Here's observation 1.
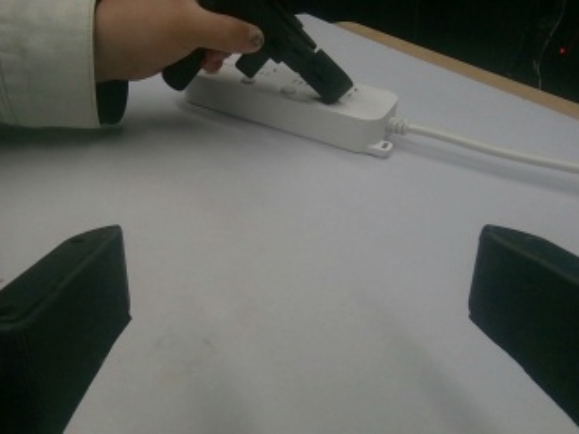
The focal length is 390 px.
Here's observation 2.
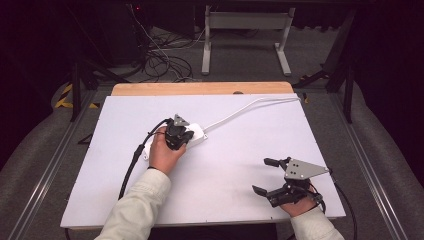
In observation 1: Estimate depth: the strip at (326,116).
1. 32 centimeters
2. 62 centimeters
1.
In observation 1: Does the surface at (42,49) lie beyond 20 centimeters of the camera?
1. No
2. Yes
2.
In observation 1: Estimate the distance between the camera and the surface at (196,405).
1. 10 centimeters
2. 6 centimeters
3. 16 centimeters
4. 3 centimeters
3.
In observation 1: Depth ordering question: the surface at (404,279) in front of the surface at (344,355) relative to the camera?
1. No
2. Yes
1.
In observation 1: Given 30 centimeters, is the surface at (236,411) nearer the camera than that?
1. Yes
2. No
1.
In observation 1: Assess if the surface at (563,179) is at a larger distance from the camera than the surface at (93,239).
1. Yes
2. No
1.
